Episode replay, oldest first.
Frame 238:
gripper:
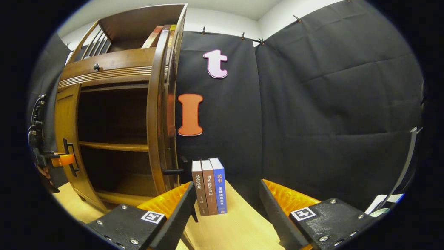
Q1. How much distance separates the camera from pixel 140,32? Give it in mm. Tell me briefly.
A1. Approximately 594mm.

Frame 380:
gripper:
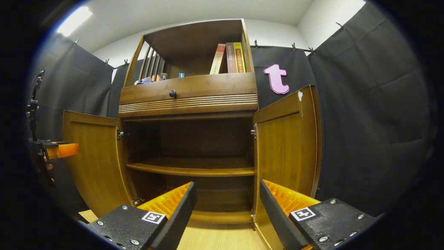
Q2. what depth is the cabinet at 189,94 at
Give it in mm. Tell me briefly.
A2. About 449mm.

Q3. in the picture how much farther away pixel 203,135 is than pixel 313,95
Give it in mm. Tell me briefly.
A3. Close to 650mm.

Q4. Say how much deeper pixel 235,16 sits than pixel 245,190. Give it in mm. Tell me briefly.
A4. 775mm, approximately.

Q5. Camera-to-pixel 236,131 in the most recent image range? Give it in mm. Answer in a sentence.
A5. It's roughly 792mm from the lens.

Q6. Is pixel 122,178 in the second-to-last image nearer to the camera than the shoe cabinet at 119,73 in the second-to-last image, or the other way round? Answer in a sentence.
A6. The shoe cabinet at 119,73 in the second-to-last image sits closer.

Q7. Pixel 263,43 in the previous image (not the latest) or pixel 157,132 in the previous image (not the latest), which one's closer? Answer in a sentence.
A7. That's pixel 157,132 in the previous image (not the latest).

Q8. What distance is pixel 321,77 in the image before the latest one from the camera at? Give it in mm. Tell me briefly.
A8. Somewhere near 598mm.

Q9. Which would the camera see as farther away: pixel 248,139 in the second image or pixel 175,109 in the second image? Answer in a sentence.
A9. That's pixel 248,139 in the second image.

